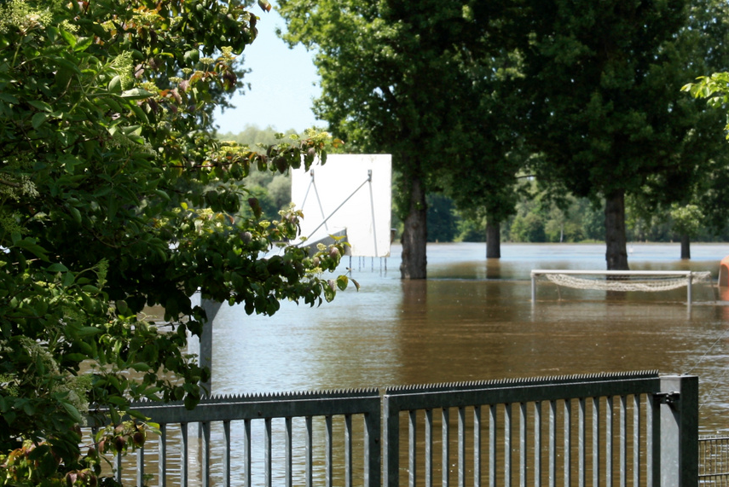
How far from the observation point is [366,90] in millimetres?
44593

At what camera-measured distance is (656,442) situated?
7.16 m

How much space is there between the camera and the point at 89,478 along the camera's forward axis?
361cm

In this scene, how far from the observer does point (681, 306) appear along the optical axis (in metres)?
35.0

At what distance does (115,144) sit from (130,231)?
30cm

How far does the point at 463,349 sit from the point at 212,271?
1894 centimetres

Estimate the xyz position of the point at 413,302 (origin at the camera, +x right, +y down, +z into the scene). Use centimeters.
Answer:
(139, 164, 3641)

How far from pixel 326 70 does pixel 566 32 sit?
8.39 m

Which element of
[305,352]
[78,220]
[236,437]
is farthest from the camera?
[305,352]

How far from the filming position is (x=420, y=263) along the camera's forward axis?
48.9 metres

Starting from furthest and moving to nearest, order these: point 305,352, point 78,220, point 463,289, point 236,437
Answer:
point 463,289
point 305,352
point 236,437
point 78,220

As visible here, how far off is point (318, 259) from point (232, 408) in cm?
127

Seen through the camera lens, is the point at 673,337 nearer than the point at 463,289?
Yes

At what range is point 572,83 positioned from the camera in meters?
46.3

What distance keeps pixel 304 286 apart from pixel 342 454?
24.1ft

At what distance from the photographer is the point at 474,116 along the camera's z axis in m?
46.4

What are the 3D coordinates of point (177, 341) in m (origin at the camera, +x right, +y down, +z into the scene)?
(-0.54, 0.29, 3.85)

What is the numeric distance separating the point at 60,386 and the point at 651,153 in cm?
4322

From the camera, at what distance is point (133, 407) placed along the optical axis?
5689mm

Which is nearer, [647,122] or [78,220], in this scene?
[78,220]

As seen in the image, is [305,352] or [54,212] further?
[305,352]

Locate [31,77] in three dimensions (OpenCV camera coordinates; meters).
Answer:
(-0.77, -0.38, 3.08)

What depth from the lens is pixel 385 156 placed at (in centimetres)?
2601
